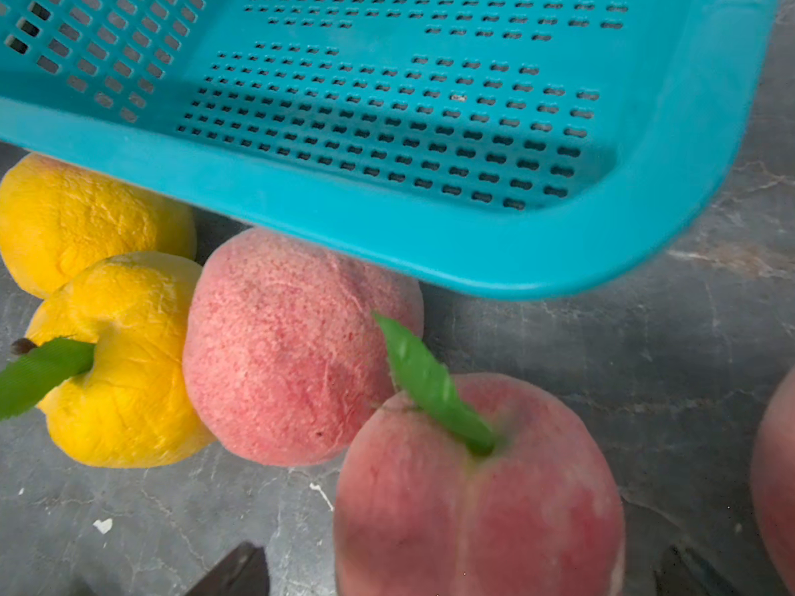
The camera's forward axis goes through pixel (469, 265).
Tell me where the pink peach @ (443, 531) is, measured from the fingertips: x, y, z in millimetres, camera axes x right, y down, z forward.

[-4, -1, -7]

